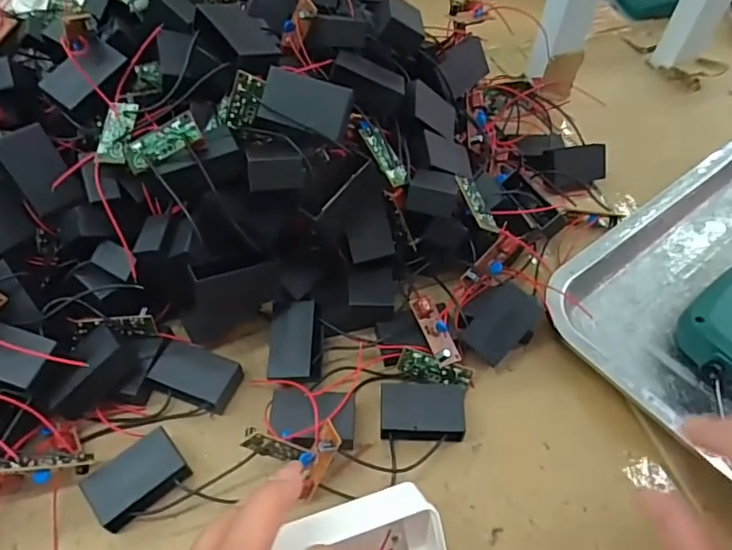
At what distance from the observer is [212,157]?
302 mm

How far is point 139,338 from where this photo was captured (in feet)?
1.071

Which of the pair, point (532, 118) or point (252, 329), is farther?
point (532, 118)

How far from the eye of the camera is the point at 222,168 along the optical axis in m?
0.307

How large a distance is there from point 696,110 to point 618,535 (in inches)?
16.46

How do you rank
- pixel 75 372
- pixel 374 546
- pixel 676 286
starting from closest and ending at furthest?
1. pixel 374 546
2. pixel 75 372
3. pixel 676 286

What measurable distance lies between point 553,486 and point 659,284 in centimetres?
17.5

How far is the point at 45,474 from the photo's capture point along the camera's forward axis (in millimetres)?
274

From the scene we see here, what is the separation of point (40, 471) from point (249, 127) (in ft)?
0.710

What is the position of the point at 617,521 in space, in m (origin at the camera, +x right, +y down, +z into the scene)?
(0.133, 0.130, 0.284)

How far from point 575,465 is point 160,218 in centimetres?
27.6

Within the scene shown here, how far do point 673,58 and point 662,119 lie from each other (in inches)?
3.16

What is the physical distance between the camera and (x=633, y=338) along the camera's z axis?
356 mm

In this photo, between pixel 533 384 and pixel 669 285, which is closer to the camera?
pixel 533 384

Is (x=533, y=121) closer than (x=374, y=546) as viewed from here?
No

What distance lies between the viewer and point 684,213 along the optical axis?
0.426m

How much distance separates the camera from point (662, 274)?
38.8 centimetres

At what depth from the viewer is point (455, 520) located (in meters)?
0.285

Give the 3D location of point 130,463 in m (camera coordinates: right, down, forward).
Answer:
(-0.126, 0.100, 0.286)

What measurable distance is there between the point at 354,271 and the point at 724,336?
0.223m

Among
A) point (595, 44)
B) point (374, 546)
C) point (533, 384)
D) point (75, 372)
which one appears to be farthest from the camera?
point (595, 44)

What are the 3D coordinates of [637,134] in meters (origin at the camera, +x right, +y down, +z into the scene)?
(0.246, -0.128, 0.487)

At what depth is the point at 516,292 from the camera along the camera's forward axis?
12.91 inches
